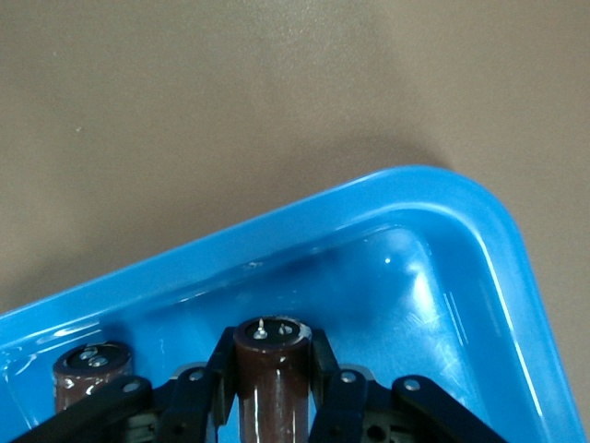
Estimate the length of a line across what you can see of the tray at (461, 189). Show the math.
True span ≈ 17.9 cm
Edge pixels: (36, 303), (541, 304)
Span in the image = √((541 - 36)² + (304 - 303)²) = 505 px
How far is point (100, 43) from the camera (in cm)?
14.9
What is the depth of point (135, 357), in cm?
16.7
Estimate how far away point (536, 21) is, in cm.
12.7
